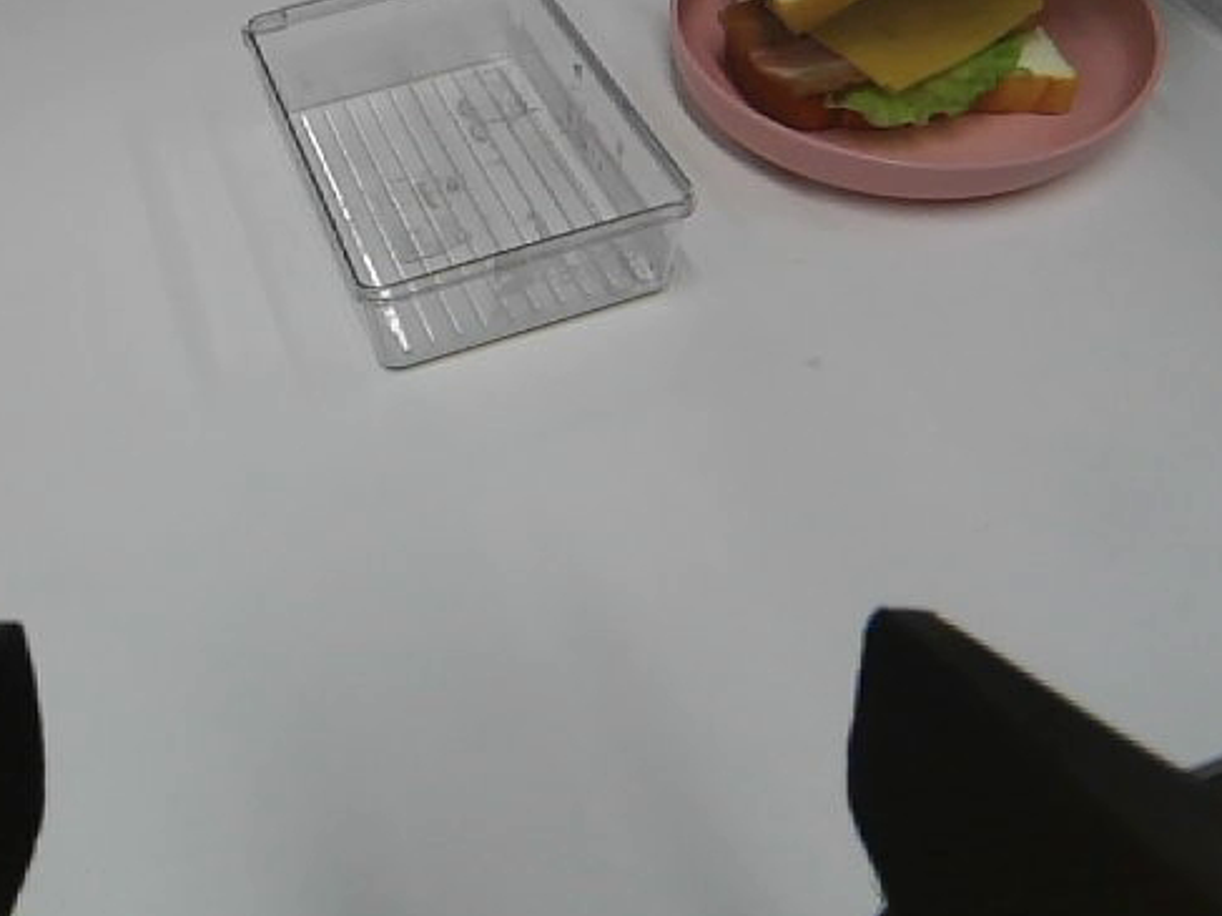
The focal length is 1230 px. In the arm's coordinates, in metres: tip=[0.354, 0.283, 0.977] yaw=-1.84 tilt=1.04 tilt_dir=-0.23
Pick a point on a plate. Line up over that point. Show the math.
Plate: at (952, 169)
Spot straight below the gripper: below the picture
Error right in the picture ≈ 0.193 m
Error up in the picture ≈ 0.322 m
Picture right, in the arm's axes = (cos(yaw), sin(yaw)) = (cos(-1.84), sin(-1.84)) = (-0.266, -0.964)
Picture up, in the arm's axes = (-sin(yaw), cos(yaw)) = (0.964, -0.266)
Move = error right * picture right + error up * picture up = 0.193 * (-0.266, -0.964) + 0.322 * (0.964, -0.266) = (0.259, -0.272) m
Goal = tip + move = (0.354, 0.283) + (0.259, -0.272) = (0.613, 0.011) m
Length of the move = sqrt(0.259^2 + (-0.272)^2) = 0.376 m
Lined up to begin with (within 0.02 m)? 0.376 >= 0.02, so no
